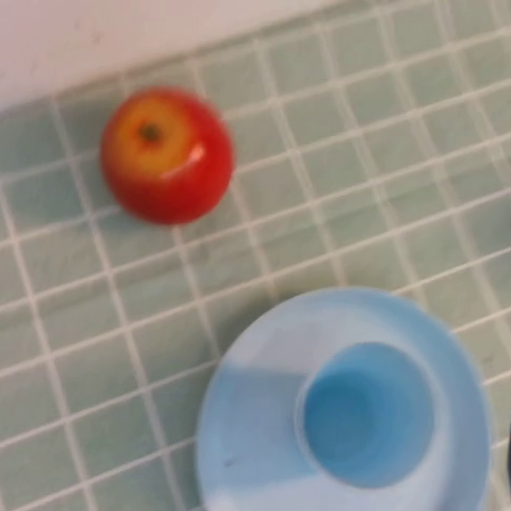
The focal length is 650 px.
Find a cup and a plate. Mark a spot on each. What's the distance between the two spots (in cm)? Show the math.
Cup: pixel (367, 416), depth ≈ 43.5 cm
Plate: pixel (246, 427), depth ≈ 43.3 cm
Gap in the image plane ≈ 8.1 cm
Depth gap = 43.5 - 43.3 = 0.2 cm
Straight-line distance = √(gap in the image plane² + depth gap²) = √(8.1² + 0.2²) = 8.1 cm
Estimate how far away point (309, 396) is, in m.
0.439
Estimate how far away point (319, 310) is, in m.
0.456
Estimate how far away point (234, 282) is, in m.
0.466
